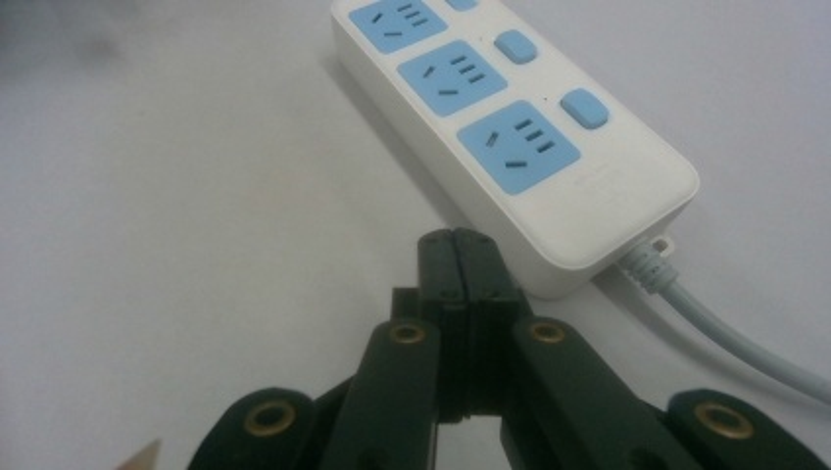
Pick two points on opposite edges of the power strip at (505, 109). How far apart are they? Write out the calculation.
True size ≈ 7.3 cm
Edge pixels: (431, 170), (567, 61)
Size in the image = √((567 − 431)² + (170 − 61)²) = 174 px
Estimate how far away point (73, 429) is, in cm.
13.8
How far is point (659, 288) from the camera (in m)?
0.14
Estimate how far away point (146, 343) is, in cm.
15.1
